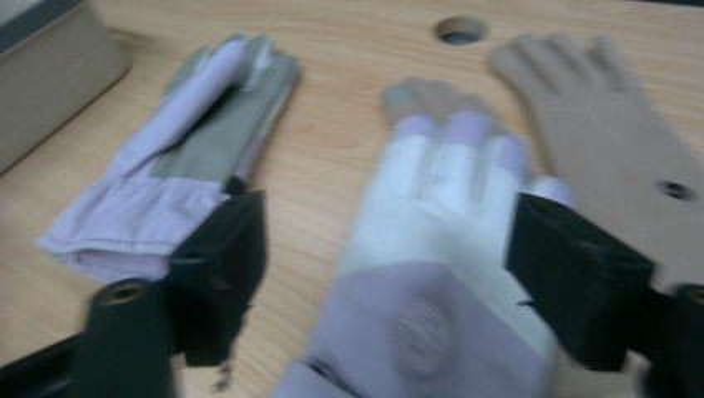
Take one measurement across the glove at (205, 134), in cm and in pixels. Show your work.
True span ≈ 22.1 cm
Edges: (89, 276), (271, 56)
Apparent span = √((271 − 89)² + (276 − 56)²) = 286 px
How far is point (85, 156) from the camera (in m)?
0.309
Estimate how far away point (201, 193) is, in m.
0.230
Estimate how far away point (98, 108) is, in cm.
34.5
